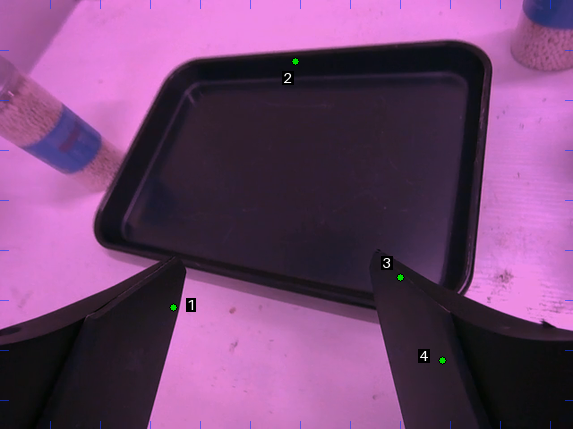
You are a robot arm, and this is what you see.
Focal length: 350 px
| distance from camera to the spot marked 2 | 36.2 cm |
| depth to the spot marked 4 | 7.9 cm |
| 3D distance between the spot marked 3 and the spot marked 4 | 3.4 cm |
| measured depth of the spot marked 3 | 11.0 cm |
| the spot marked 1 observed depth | 13.6 cm |
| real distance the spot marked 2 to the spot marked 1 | 30.4 cm |
